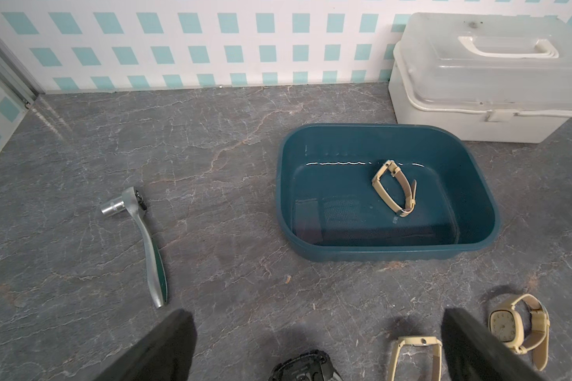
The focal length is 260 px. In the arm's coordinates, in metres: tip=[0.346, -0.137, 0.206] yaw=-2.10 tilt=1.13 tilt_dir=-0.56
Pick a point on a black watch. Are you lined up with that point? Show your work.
Black watch: pixel (307, 371)
Spot straight below the gripper: (303, 364)
Gap right in the picture ~ 0.003 m
Gap up in the picture ~ -0.005 m
Picture right, in the arm's axes = (cos(yaw), sin(yaw)) = (cos(-2.10), sin(-2.10)) = (-0.505, -0.863)
Picture up, in the arm's axes = (-sin(yaw), cos(yaw)) = (0.863, -0.505)
Move = gap right * picture right + gap up * picture up = 0.003 * (-0.505, -0.863) + (-0.005) * (0.863, -0.505) = (-0.006, 0.000) m
New position = tip + move = (0.346, -0.137) + (-0.006, 0.000) = (0.340, -0.137) m
Length of the move = sqrt((-0.006)**2 + 0.000**2) = 0.006 m
Lined up (within 0.02 m)? 0.006 < 0.02, so yes
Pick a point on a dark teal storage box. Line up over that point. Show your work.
Dark teal storage box: pixel (338, 223)
Spot straight below the gripper: (303, 364)
Gap right in the picture ~ 0.043 m
Gap up in the picture ~ 0.144 m
Picture right, in the arm's axes = (cos(yaw), sin(yaw)) = (cos(-2.10), sin(-2.10)) = (-0.505, -0.863)
Picture up, in the arm's axes = (-sin(yaw), cos(yaw)) = (0.863, -0.505)
Move = gap right * picture right + gap up * picture up = 0.043 * (-0.505, -0.863) + 0.144 * (0.863, -0.505) = (0.103, -0.110) m
New position = tip + move = (0.346, -0.137) + (0.103, -0.110) = (0.449, -0.247) m
Length of the move = sqrt(0.103**2 + (-0.110)**2) = 0.151 m
Lined up before the move (within 0.02 m)? 0.151 >= 0.02, so no
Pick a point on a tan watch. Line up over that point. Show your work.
Tan watch: pixel (507, 325)
Spot straight below the gripper: (303, 364)
Gap right in the picture ~ 0.209 m
Gap up in the picture ~ 0.033 m
Picture right, in the arm's axes = (cos(yaw), sin(yaw)) = (cos(-2.10), sin(-2.10)) = (-0.505, -0.863)
Picture up, in the arm's axes = (-sin(yaw), cos(yaw)) = (0.863, -0.505)
Move = gap right * picture right + gap up * picture up = 0.209 * (-0.505, -0.863) + 0.033 * (0.863, -0.505) = (-0.077, -0.197) m
New position = tip + move = (0.346, -0.137) + (-0.077, -0.197) = (0.269, -0.334) m
Length of the move = sqrt((-0.077)**2 + (-0.197)**2) = 0.212 m
Lined up before the move (within 0.02 m)? 0.212 >= 0.02, so no
